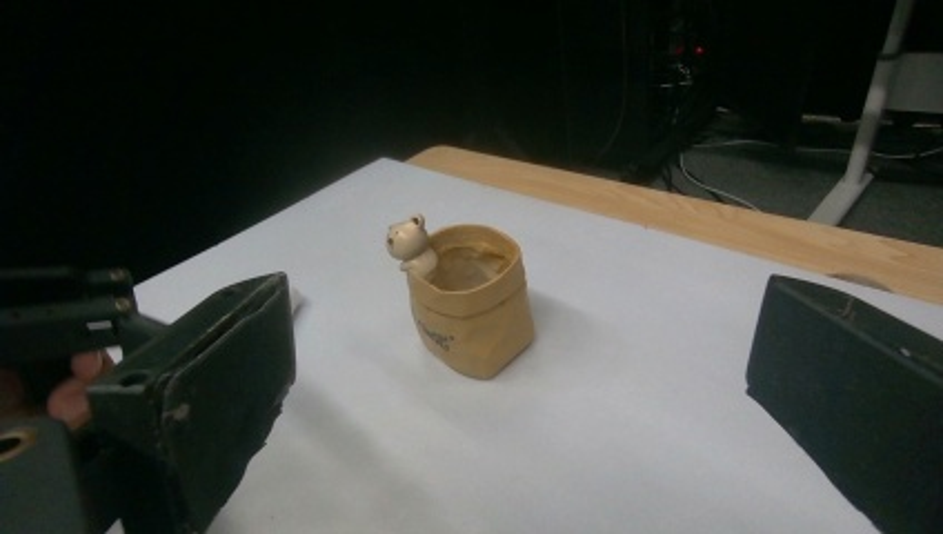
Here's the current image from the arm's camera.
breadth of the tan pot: 77 millimeters
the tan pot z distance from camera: 280 millimeters
